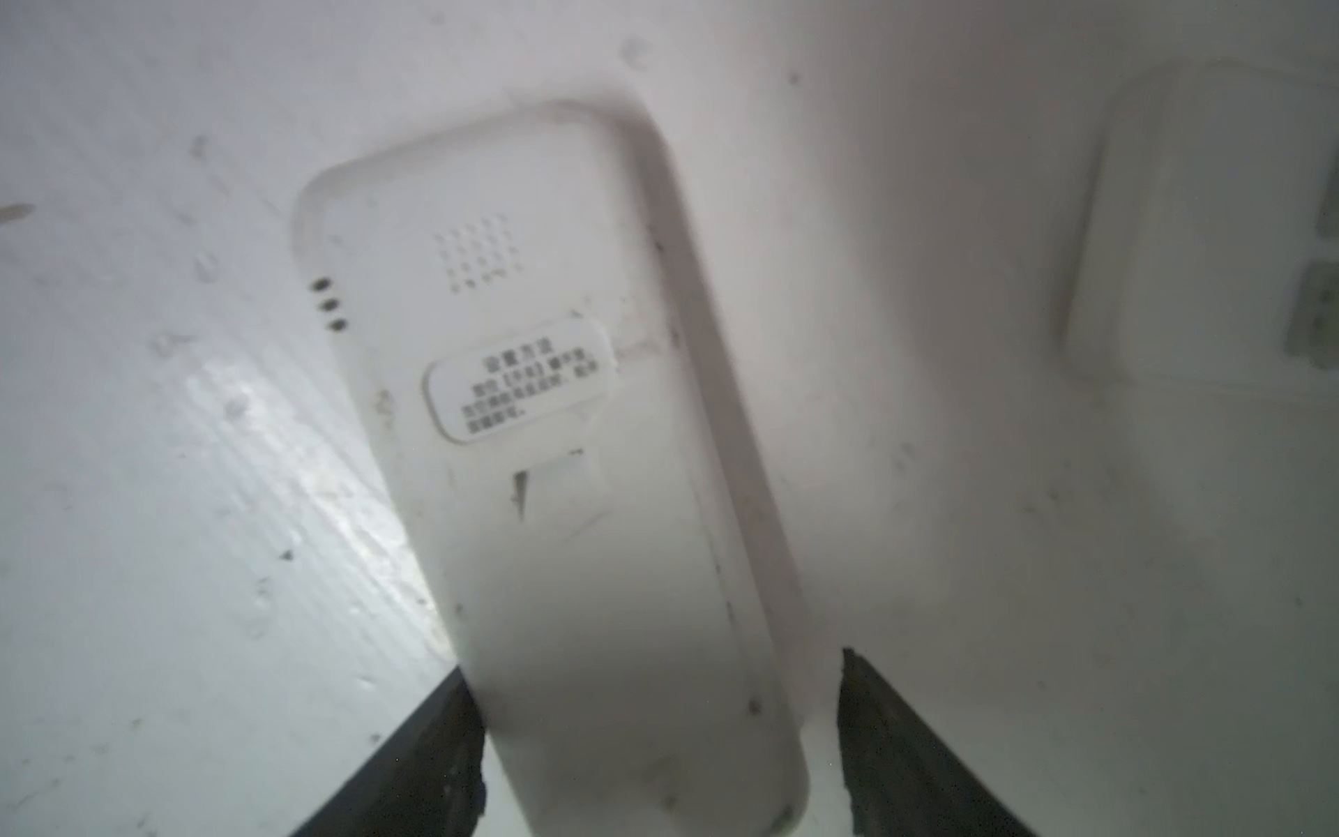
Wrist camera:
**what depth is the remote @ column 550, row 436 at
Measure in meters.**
0.08 meters

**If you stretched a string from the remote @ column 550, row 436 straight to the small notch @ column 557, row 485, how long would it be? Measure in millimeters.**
8 millimeters

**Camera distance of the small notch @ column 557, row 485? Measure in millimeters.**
77 millimeters

